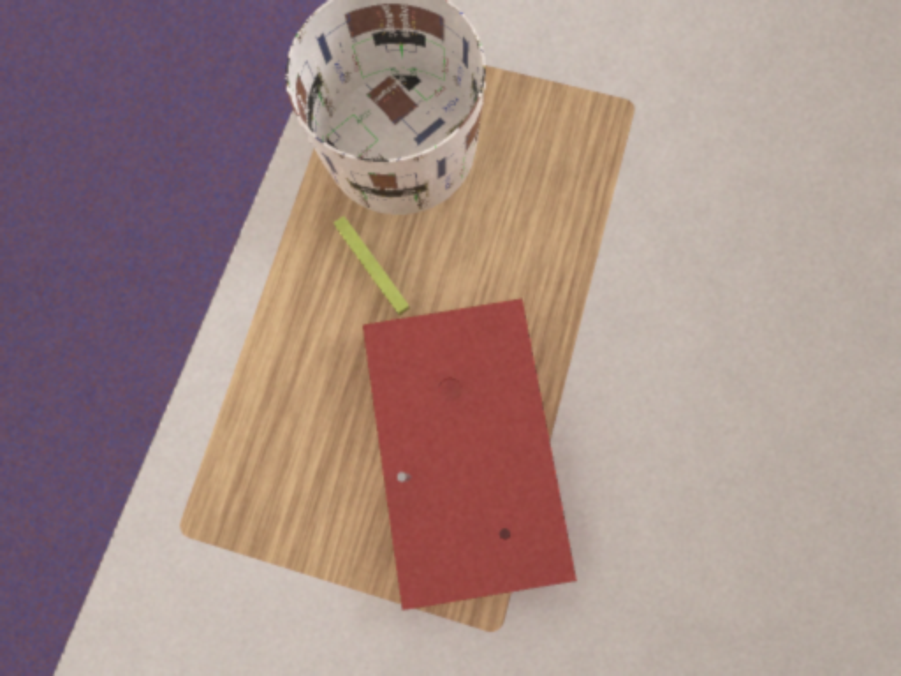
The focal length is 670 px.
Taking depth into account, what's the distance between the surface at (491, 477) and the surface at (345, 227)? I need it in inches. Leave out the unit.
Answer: 7.7
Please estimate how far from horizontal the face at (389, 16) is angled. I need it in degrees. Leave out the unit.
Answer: 88
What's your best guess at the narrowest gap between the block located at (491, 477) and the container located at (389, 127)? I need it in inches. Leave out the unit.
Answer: 3.1
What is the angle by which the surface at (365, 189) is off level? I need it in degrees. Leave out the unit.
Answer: 86
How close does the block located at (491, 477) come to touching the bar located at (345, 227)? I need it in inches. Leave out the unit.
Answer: 0.3
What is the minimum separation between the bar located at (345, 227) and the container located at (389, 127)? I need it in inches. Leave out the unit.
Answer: 0.6
